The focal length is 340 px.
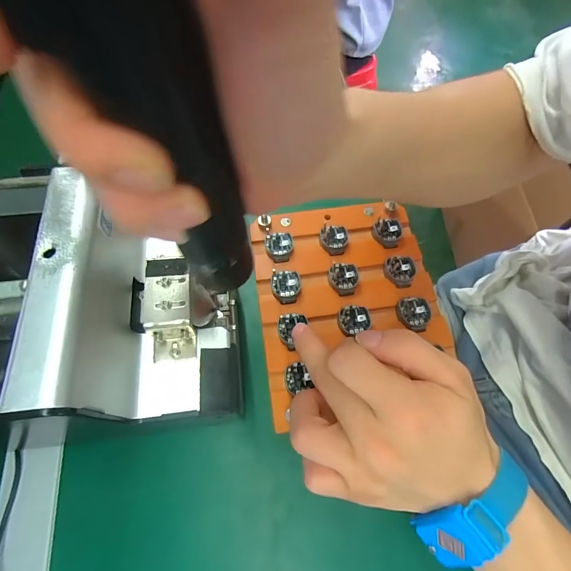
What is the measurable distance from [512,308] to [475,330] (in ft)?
0.194

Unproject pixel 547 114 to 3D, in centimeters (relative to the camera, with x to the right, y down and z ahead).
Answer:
(17.3, -11.3, 22.6)

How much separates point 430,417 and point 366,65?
971mm

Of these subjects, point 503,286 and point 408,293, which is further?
point 503,286

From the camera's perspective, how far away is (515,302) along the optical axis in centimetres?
34.1

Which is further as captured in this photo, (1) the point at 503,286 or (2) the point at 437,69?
(2) the point at 437,69

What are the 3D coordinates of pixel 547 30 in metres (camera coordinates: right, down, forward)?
(1.423, -1.388, 1.863)

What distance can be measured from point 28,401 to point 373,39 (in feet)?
3.140

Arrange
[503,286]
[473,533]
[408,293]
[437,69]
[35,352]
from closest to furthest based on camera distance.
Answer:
1. [35,352]
2. [473,533]
3. [408,293]
4. [503,286]
5. [437,69]

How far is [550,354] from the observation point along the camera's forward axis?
0.308m

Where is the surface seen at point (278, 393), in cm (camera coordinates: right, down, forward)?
(-0.5, 8.1, 25.8)

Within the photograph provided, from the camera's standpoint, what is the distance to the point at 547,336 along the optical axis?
1.038 feet

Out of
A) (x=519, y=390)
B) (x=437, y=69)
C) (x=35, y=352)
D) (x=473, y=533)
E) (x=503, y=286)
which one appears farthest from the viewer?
(x=437, y=69)

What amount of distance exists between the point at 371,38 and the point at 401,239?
717 millimetres

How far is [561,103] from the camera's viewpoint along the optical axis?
0.217 m

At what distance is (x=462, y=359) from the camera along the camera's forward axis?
38.8cm

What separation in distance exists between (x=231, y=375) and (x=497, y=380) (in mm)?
284

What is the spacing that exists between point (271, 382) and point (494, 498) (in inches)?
5.97

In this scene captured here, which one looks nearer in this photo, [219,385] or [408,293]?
[219,385]

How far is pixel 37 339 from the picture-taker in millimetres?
139

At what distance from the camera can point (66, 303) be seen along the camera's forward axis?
0.148 meters

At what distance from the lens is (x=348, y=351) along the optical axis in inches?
7.68

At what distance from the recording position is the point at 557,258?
354 millimetres
